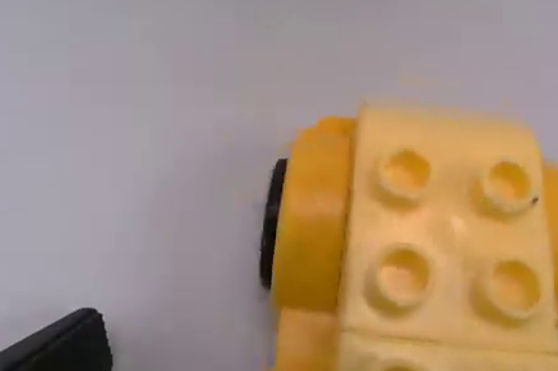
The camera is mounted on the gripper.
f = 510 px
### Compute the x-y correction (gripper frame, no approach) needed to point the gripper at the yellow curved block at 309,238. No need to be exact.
7 mm left and 23 mm up.

